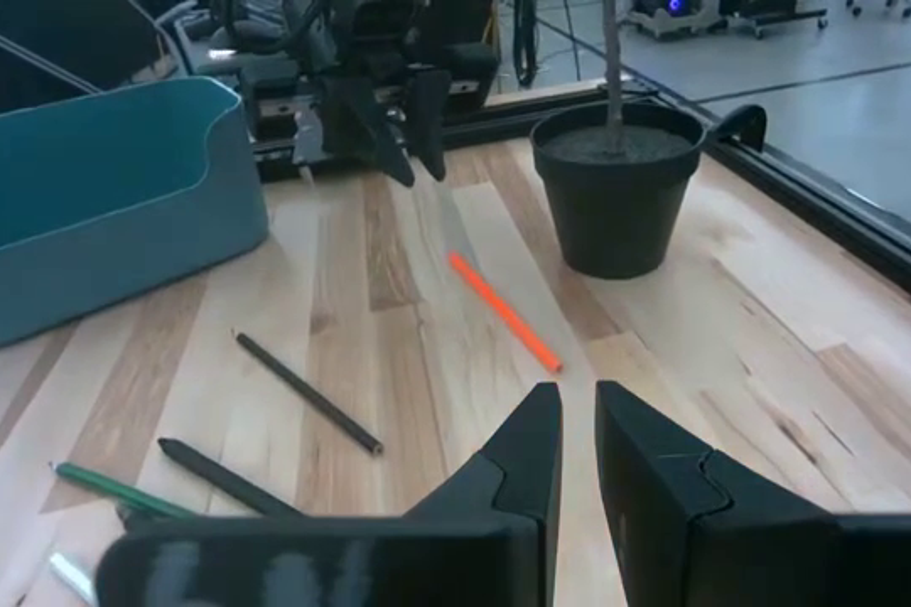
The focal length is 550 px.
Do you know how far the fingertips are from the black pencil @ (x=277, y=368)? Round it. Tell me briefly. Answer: 30 cm in a straight line.
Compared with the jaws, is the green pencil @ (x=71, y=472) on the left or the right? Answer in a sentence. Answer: I'm going with left.
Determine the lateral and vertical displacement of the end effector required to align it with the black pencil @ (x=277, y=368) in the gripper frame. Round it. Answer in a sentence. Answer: Shift 17 cm to the left and 11 cm down.
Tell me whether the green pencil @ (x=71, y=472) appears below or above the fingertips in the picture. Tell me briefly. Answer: The green pencil @ (x=71, y=472) appears below the fingertips in the picture.
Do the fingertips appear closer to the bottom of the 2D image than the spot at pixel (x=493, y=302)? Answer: Yes.
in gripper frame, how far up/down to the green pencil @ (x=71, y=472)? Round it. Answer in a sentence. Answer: The TCP, moving up or down in the tool frame to center on the green pencil @ (x=71, y=472), needs to go 13 cm down.
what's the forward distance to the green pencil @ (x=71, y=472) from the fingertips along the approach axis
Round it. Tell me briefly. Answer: Looks like 15 cm.
